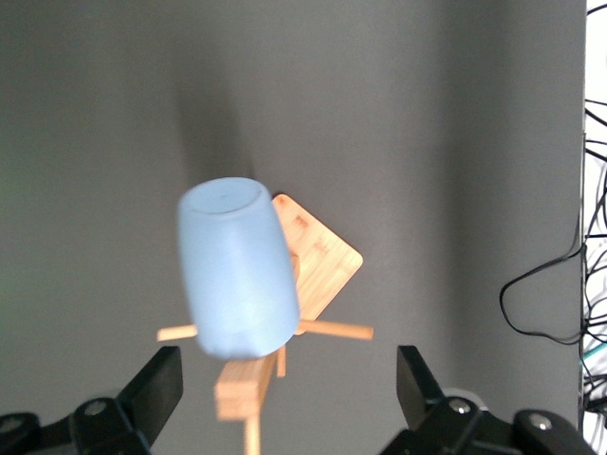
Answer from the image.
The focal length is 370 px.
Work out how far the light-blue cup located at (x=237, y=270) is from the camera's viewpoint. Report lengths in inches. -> 8 in.
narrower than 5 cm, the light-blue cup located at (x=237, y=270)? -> No.
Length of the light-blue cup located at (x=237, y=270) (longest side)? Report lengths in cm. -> 11 cm.
